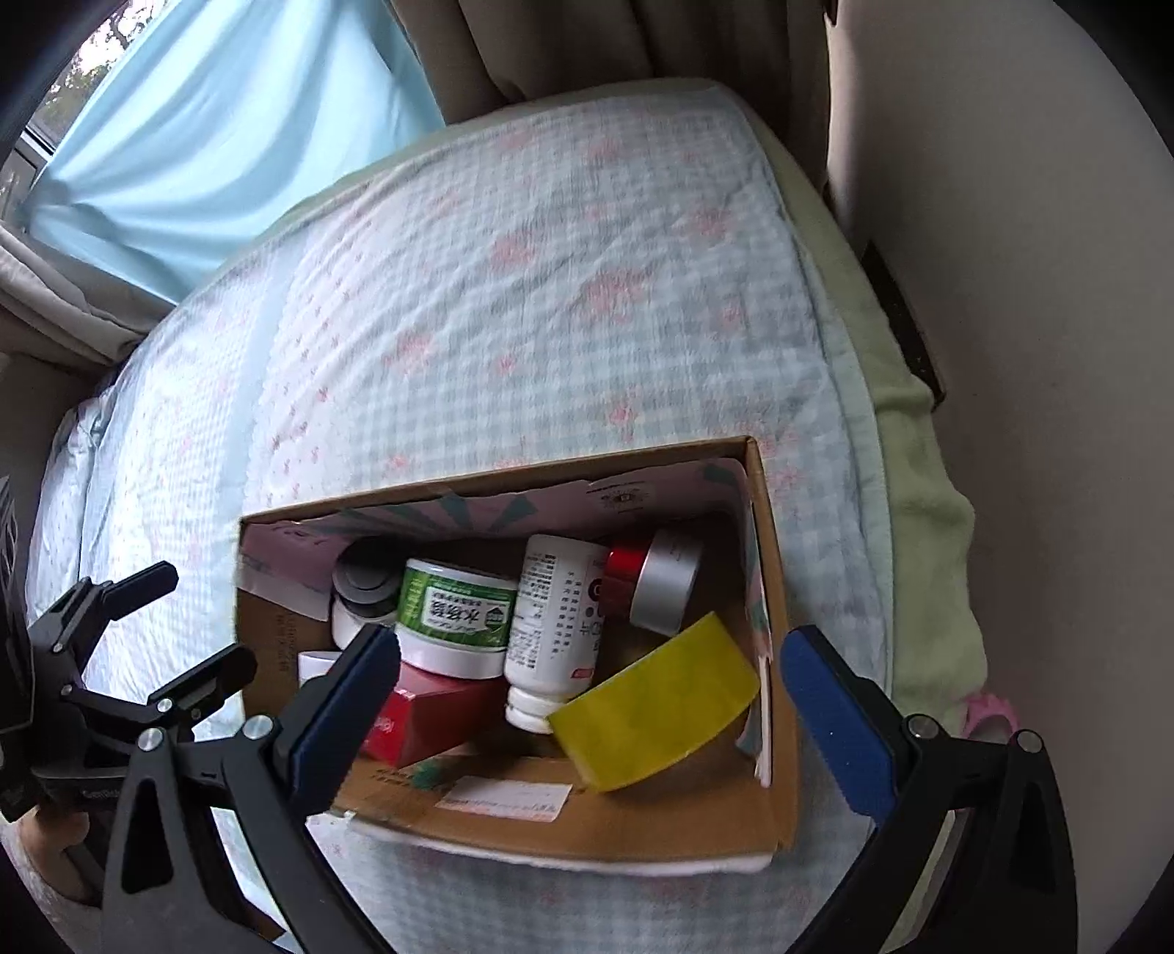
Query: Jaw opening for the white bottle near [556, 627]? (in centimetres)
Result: approx. 4.6 cm
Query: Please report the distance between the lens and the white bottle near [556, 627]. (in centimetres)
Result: approx. 21.7 cm
